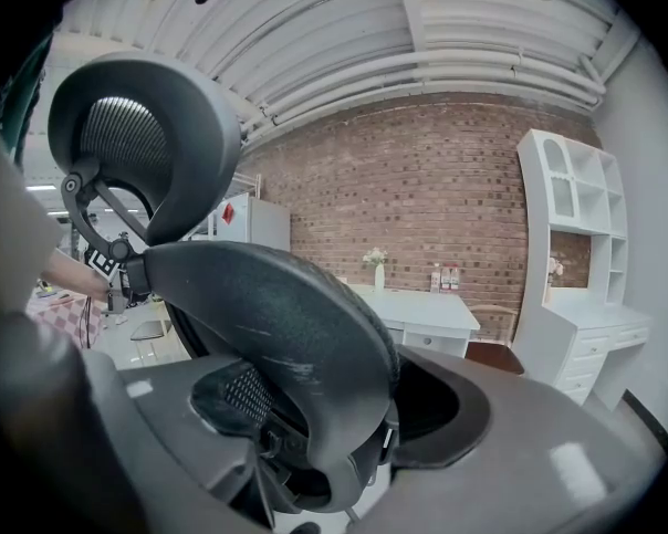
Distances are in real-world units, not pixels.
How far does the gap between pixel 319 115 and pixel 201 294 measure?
216.0cm

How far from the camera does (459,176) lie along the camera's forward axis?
100.5cm

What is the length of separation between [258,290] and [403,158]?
157.2 centimetres

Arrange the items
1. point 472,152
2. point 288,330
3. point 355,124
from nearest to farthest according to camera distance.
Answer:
point 288,330 < point 472,152 < point 355,124

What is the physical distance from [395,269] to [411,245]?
231mm

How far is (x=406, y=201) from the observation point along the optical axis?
48.17 inches

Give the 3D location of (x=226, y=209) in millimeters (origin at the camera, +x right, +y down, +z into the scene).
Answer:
(-956, -506, 1296)

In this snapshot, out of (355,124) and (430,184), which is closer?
(430,184)

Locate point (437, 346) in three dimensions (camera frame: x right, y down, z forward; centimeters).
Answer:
(53.1, 41.3, 73.0)

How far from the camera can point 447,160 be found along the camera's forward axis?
1.028 metres

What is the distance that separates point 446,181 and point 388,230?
608 millimetres

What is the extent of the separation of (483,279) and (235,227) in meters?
2.041

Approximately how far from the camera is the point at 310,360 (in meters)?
0.063

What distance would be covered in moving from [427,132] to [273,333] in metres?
1.728

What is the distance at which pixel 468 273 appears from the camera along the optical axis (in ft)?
3.479

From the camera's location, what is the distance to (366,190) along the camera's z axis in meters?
1.364

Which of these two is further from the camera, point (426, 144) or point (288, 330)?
point (426, 144)

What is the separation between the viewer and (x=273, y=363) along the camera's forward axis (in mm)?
66

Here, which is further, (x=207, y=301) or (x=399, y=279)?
(x=399, y=279)

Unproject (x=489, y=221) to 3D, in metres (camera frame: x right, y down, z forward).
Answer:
(1.157, -0.338, 0.946)

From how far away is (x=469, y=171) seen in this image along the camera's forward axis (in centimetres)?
96.3

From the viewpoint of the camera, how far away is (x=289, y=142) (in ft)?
5.584

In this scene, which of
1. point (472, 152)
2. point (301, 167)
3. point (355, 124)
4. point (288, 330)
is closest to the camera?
point (288, 330)
